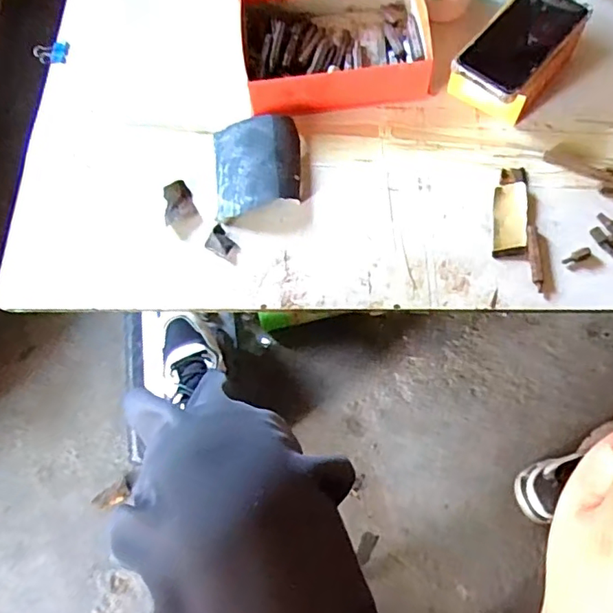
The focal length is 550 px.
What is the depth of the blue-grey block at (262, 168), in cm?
58.4
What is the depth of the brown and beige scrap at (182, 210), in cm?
57.9
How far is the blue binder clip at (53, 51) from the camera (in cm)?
65.4
